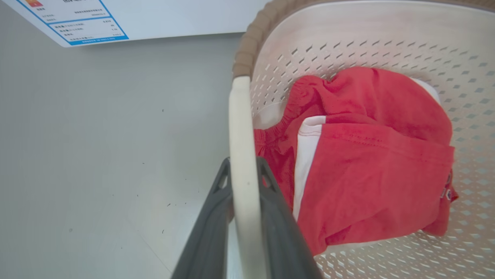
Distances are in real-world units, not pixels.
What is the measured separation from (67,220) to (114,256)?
0.07 m

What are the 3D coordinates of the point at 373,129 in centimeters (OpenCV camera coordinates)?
(9.6, -0.8, 14.9)

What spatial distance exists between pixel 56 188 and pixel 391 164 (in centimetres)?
35.9

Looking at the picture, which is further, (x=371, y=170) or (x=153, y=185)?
(x=153, y=185)

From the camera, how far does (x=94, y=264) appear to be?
0.22 metres

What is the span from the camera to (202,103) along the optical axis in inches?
9.45

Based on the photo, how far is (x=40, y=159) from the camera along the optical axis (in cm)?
23.4

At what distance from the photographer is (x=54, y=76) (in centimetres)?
23.0

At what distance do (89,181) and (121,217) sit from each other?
5.9 cm

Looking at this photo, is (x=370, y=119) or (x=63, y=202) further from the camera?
(x=63, y=202)

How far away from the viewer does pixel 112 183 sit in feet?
0.77

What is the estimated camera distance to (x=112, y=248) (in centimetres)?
22.5

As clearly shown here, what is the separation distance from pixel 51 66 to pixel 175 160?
0.635ft

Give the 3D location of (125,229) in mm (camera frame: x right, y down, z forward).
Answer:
(-143, 105, 229)

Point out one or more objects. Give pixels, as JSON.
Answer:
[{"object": "blue-bordered label", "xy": [72, 19]}]

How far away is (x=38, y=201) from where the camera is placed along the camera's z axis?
230 millimetres

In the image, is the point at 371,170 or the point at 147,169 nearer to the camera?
the point at 371,170

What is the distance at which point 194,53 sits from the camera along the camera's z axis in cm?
24.1
